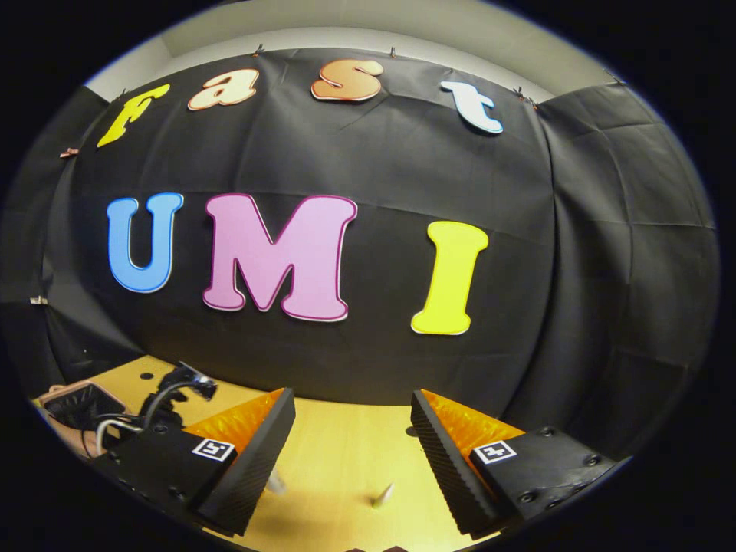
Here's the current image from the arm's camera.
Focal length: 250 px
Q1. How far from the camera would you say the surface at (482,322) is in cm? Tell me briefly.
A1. It's roughly 59.7 cm from the lens.

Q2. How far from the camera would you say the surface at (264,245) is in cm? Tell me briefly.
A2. It's roughly 50.7 cm from the lens.

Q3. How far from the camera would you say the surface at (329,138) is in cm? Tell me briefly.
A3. It's roughly 49.7 cm from the lens.

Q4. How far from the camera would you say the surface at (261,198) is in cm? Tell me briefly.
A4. It's roughly 49.4 cm from the lens.

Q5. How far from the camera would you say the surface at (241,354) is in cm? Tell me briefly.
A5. It's roughly 56.3 cm from the lens.

